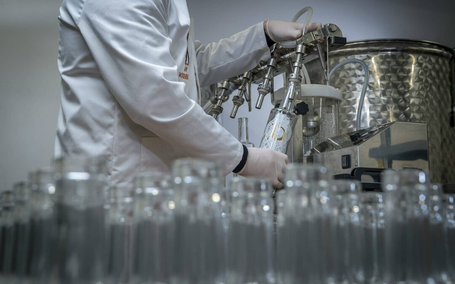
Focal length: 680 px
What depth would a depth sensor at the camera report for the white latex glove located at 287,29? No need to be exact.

2.0 m

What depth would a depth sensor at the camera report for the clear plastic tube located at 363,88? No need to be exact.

2.3 m

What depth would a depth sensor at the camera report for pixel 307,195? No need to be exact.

1.1 m

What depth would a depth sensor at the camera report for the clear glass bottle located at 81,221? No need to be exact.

1.0 m

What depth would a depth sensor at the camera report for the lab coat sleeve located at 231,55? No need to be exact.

2.1 m

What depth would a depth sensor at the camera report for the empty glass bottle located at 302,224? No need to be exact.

1.1 m

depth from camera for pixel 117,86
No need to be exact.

1.6 m

